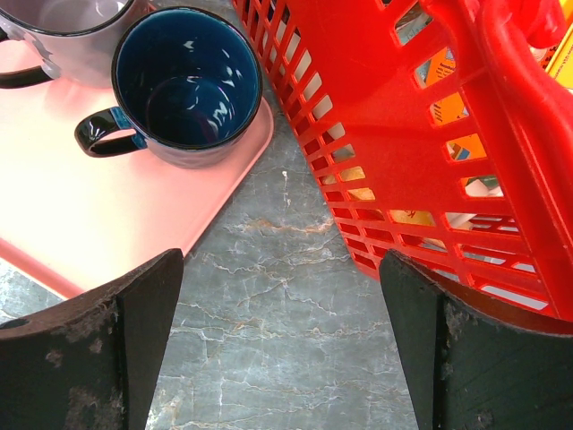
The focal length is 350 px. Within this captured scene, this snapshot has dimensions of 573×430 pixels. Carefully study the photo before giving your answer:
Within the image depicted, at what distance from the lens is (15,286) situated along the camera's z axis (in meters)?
0.26

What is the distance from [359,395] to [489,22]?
1.062 feet

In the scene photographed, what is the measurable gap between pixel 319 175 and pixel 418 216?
0.377ft

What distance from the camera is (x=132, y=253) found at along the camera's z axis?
27.5 centimetres

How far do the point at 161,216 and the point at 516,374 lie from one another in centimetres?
26.2

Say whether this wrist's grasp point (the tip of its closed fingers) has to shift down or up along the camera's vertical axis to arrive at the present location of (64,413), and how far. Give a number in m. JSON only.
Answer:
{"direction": "down", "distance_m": 0.024}

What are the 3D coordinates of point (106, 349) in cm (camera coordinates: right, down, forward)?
(-4.5, 3.3, 8.7)

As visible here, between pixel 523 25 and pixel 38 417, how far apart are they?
5.16 inches

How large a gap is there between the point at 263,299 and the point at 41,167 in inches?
7.98

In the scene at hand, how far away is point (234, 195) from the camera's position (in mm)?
303

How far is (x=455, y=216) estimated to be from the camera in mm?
162

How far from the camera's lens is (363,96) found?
6.85 inches

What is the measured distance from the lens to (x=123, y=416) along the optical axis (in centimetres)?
9.6

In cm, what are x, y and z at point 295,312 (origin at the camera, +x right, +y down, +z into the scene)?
(0.9, 8.5, 31.2)

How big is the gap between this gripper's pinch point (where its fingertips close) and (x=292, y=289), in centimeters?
17.0

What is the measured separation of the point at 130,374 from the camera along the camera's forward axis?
3.94 inches

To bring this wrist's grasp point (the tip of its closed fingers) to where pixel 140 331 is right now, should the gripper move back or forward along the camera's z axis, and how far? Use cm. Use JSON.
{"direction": "back", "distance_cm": 4.2}

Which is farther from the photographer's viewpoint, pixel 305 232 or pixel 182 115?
pixel 305 232

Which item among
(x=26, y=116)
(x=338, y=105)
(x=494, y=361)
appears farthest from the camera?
(x=26, y=116)

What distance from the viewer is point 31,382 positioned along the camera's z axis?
62mm

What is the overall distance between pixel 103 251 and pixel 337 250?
0.20 meters

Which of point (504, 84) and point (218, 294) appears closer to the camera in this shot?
point (504, 84)

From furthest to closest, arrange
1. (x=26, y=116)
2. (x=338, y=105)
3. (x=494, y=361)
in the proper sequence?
(x=26, y=116), (x=338, y=105), (x=494, y=361)

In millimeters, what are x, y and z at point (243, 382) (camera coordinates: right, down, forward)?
(-35, 142, 297)

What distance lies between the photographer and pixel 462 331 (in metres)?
0.08

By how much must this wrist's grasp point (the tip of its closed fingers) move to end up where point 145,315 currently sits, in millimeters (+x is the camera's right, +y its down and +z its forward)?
(-42, 14, -39)
